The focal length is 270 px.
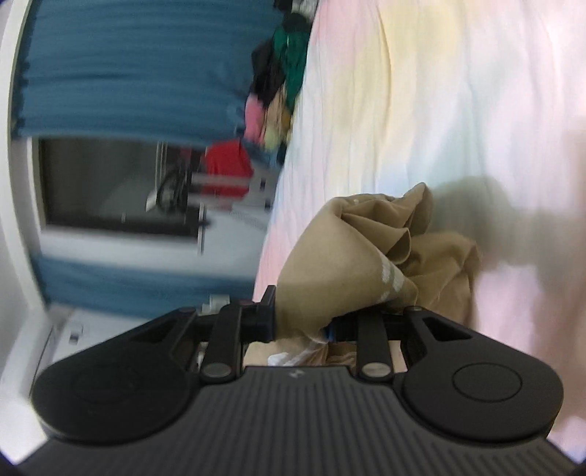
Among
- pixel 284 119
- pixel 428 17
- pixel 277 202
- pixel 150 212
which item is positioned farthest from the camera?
pixel 150 212

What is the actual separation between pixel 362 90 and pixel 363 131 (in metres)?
0.076

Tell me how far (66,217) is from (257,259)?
5.464 ft

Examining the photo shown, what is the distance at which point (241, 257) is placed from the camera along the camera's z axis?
2.076 m

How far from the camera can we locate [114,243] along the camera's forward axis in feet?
5.666

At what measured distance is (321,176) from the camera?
53.5cm

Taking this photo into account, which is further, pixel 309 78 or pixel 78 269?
pixel 78 269

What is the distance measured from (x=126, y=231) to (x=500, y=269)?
2214 millimetres

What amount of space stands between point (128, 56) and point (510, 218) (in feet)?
5.978

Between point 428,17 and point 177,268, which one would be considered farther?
point 177,268

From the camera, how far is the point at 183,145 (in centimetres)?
147.6

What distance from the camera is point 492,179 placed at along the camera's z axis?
0.200 m

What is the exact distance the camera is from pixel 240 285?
84.15 inches

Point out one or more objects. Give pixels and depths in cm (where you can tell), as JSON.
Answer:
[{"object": "sheet", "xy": [440, 110], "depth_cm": 25.8}, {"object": "window", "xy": [110, 183]}]

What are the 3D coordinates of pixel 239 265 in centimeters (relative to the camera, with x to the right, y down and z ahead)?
(-45.9, 29.1, 210.5)

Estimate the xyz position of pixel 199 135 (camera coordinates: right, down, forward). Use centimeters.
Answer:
(-58.4, -55.3, 148.2)

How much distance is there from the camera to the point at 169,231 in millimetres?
1941

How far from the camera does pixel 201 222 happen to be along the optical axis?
1.855m
